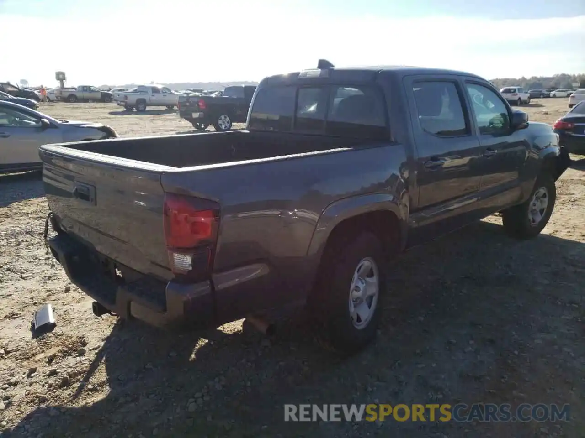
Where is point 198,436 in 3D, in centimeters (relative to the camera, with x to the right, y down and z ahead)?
(-54, 124, 259)

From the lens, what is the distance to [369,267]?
3346mm

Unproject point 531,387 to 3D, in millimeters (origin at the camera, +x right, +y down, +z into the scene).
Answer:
(1579, 1111, 3006)

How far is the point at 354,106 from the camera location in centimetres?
384

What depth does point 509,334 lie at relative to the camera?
3635 millimetres

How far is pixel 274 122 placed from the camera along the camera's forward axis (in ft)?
14.9

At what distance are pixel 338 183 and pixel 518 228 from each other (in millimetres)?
3715

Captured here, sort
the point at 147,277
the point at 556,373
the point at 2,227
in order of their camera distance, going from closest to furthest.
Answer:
1. the point at 147,277
2. the point at 556,373
3. the point at 2,227

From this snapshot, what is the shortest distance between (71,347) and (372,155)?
8.66 ft

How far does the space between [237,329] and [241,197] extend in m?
1.69

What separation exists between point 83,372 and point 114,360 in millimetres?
211

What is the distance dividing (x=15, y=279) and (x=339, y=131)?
3533 millimetres

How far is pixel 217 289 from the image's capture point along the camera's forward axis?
7.70 ft

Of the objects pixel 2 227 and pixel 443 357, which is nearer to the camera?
pixel 443 357

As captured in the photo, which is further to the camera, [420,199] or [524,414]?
[420,199]

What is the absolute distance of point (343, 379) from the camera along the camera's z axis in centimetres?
312

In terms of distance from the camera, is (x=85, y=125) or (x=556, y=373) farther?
(x=85, y=125)

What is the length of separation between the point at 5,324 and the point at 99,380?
4.27ft

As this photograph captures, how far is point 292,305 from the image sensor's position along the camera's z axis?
275 cm

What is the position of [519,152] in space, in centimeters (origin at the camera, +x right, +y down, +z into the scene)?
(248, -73, 499)

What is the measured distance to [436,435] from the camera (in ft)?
8.66

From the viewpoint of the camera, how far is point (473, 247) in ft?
18.0

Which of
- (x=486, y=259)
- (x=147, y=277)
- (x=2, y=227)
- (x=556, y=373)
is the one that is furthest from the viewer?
(x=2, y=227)
